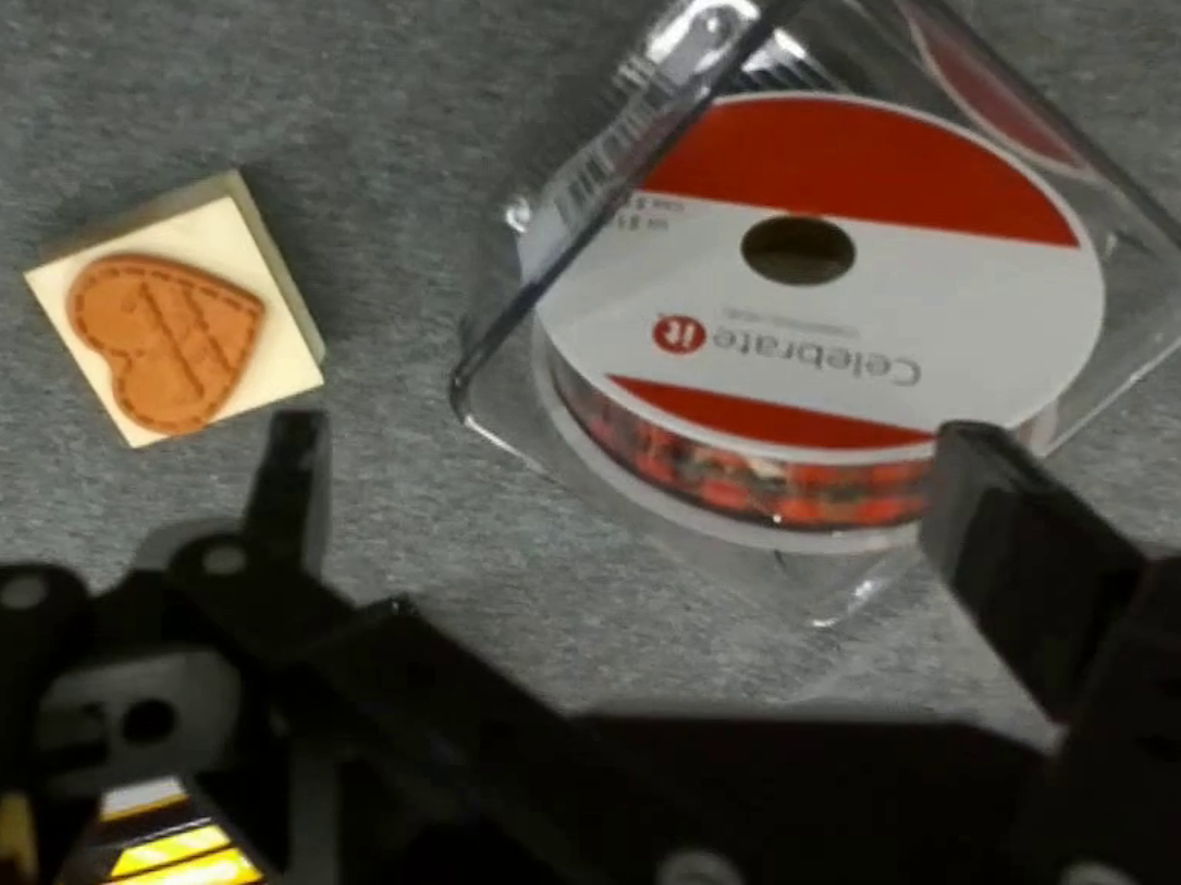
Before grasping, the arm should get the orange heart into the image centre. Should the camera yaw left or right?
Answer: left
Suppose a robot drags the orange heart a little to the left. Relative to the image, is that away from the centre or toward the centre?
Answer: away from the centre
